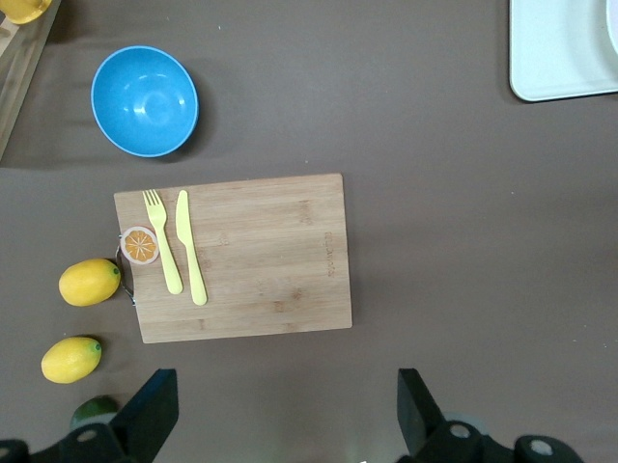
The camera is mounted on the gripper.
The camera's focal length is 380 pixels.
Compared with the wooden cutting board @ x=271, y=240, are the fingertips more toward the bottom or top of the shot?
Bottom
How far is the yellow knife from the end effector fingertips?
About 426 millimetres
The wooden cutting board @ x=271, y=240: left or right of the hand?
Left
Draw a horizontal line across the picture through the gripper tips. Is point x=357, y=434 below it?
Yes
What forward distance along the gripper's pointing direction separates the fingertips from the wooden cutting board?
About 391 millimetres
